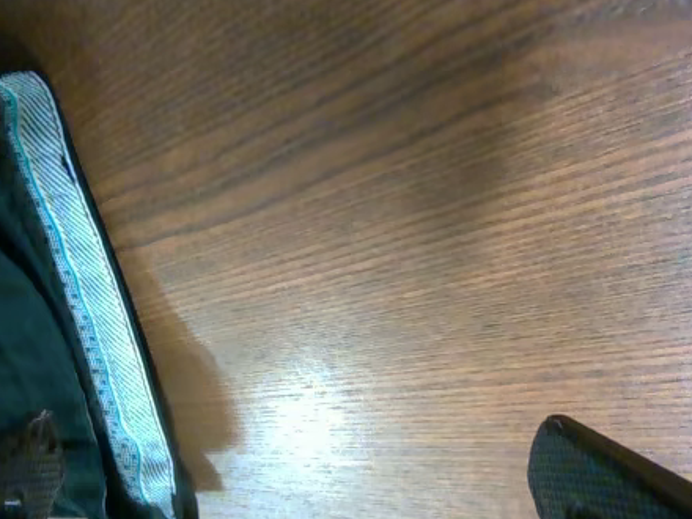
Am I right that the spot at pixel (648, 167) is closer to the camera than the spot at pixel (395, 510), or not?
Yes
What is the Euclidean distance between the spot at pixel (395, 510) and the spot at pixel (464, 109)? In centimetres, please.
The distance from the spot at pixel (395, 510) to the spot at pixel (464, 109) is 15.1 centimetres.
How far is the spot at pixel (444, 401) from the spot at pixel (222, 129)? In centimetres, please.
In the real scene, the spot at pixel (444, 401) and the spot at pixel (222, 129) are separated by 11.0 centimetres, point to point.
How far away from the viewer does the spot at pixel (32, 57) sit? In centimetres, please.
As far as I can tell, the spot at pixel (32, 57) is 17.2 centimetres from the camera.
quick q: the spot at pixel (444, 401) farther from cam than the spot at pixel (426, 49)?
Yes
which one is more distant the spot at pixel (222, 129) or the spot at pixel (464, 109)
Depth comparison of the spot at pixel (222, 129) and the spot at pixel (464, 109): the farther is the spot at pixel (222, 129).
